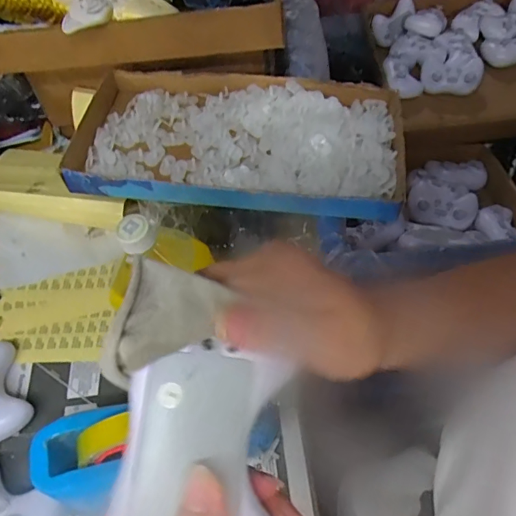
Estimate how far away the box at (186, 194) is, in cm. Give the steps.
Edge pixels: (75, 131), (406, 159)
True size ≈ 39.2 cm
Size in the image = √((406 − 75)² + (159 − 131)²) = 332 px
Focal length ≈ 450 px
Distance = focal length × true size ÷ size in the image = 450 × 39.2 ÷ 332 = 53.1 cm
